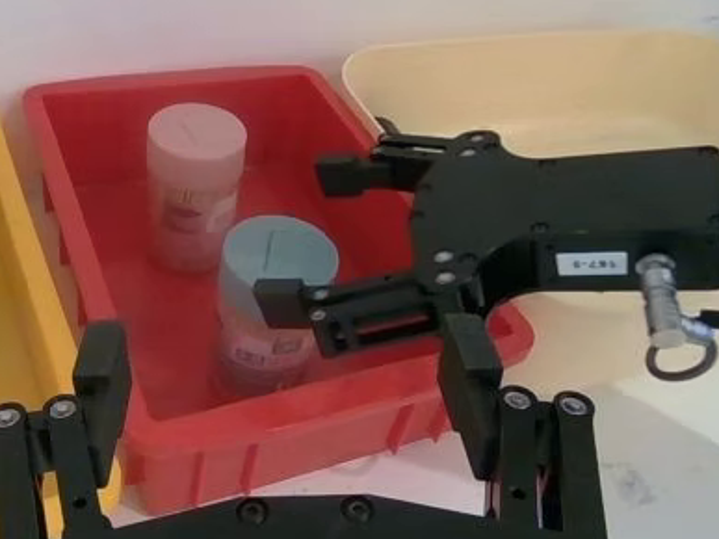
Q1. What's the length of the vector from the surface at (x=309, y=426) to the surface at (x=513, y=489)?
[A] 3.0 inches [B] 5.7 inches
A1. B

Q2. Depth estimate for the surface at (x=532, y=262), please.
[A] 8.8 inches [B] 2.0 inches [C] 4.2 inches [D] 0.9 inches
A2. A

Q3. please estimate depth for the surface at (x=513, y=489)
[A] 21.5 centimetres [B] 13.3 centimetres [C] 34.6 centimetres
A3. B

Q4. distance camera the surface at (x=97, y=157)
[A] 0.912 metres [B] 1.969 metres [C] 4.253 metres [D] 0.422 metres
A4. D

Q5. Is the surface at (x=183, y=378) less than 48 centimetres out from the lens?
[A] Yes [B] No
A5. A

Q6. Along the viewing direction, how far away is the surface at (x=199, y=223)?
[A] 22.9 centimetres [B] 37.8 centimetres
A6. B

